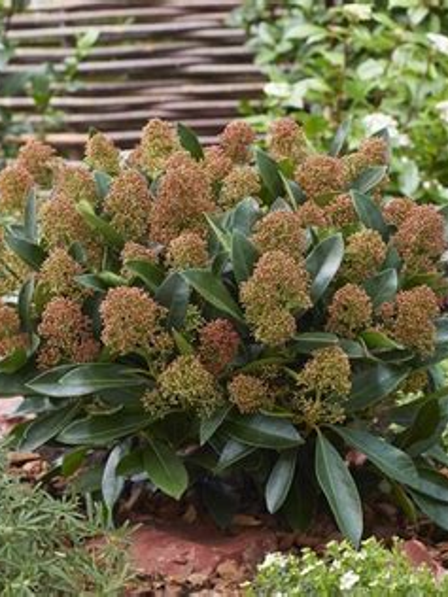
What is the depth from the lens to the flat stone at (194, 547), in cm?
310.5
